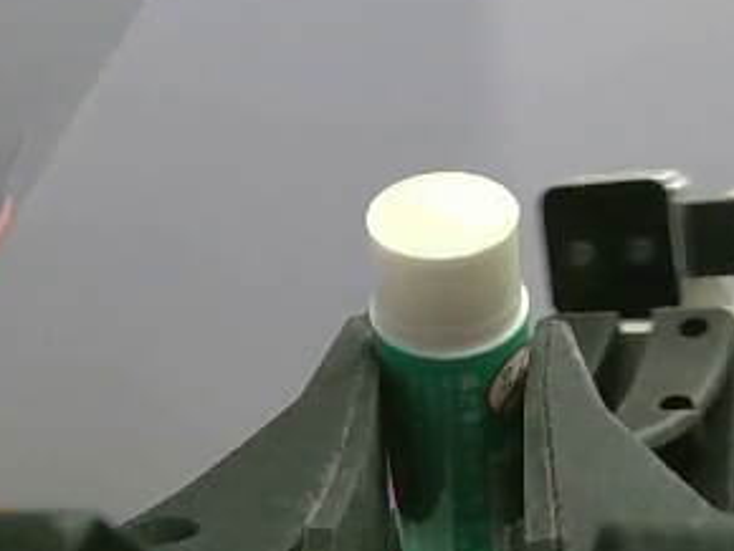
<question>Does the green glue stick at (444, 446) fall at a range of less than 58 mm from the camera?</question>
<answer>no</answer>
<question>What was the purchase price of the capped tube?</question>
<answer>The photo cannot show this.</answer>
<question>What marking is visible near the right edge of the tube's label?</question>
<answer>There is a small oval emblem with a reddish border.</answer>
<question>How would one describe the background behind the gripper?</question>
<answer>The background is a mostly plain, pale grey surface.</answer>
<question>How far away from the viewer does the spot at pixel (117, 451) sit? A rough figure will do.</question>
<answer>914 mm</answer>
